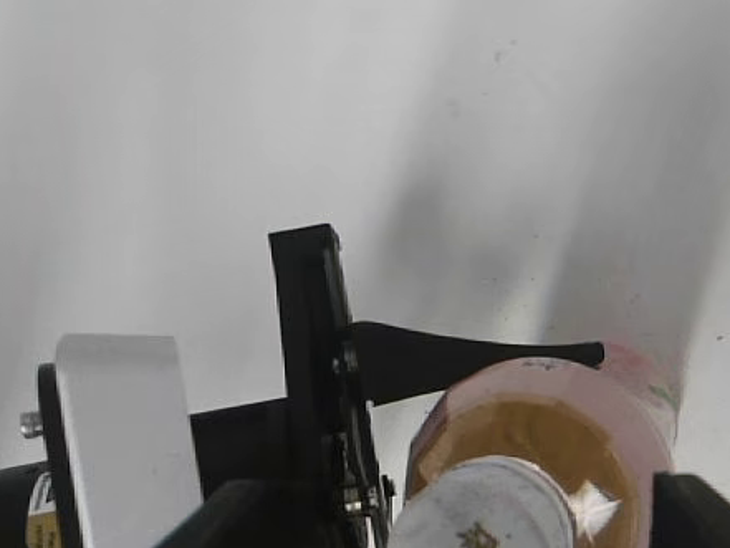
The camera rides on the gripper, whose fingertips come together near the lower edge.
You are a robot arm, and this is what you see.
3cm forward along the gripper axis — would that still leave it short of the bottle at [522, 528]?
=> No.
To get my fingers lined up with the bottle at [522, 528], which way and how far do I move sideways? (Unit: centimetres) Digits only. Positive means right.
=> 1.0
